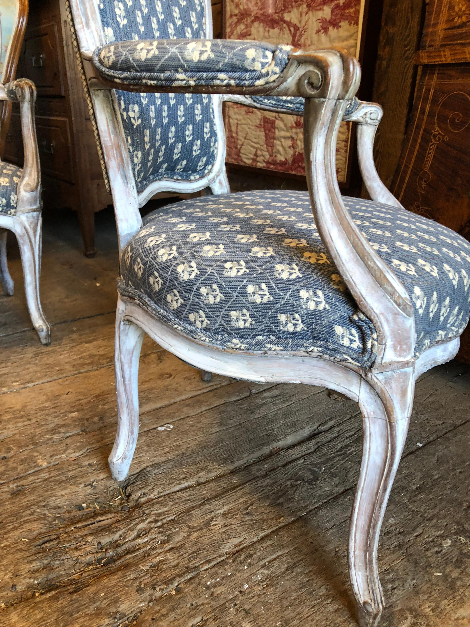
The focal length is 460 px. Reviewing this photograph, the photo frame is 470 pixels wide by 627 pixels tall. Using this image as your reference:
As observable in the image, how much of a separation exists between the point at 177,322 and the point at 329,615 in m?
0.51

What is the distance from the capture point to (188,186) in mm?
964

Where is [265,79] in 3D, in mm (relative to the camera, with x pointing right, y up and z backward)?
(31, 234, -460)

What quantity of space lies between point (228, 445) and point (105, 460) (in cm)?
27

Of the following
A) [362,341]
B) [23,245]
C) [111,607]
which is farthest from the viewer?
[23,245]

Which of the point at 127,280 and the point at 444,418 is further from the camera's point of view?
the point at 444,418

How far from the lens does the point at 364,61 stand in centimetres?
152

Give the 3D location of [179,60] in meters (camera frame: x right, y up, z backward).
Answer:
(-0.06, 0.27, -0.49)

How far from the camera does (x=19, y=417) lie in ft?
3.72

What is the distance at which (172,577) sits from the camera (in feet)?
2.48

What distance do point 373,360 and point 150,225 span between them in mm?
390

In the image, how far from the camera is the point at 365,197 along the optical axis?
1.52 meters

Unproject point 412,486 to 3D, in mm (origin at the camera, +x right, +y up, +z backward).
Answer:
(367, -357, -951)

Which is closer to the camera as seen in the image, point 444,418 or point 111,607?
point 111,607

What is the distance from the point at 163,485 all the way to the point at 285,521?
26cm

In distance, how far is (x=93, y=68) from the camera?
25.5 inches

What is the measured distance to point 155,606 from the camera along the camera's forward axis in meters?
0.71

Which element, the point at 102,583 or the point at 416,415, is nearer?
the point at 102,583

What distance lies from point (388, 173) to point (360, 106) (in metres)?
0.75

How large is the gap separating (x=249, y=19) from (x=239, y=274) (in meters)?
1.80

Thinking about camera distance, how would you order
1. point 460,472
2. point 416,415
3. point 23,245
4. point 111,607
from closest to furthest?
point 111,607, point 460,472, point 416,415, point 23,245

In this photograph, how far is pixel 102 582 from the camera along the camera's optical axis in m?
0.75

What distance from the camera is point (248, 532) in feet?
2.75
